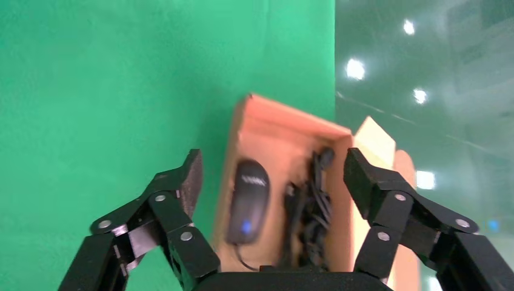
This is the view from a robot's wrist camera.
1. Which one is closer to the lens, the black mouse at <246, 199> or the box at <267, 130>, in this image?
black mouse
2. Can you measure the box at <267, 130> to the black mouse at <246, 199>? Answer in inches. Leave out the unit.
4.5
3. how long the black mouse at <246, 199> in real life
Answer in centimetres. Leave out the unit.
10.2
